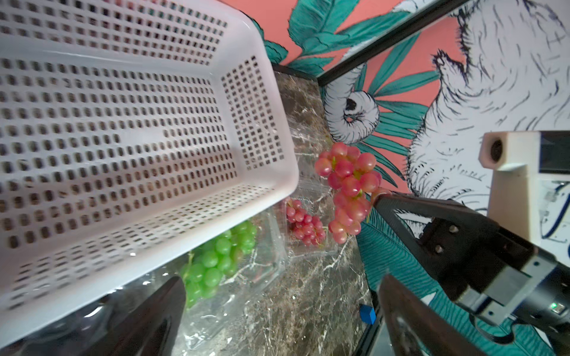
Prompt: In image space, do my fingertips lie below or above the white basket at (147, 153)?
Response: Below

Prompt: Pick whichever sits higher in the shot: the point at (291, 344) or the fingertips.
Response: The fingertips

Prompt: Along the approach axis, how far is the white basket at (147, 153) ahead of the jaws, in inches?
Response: About 7.4 inches

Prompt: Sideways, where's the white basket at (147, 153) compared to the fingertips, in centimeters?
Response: Left: 17.7 centimeters

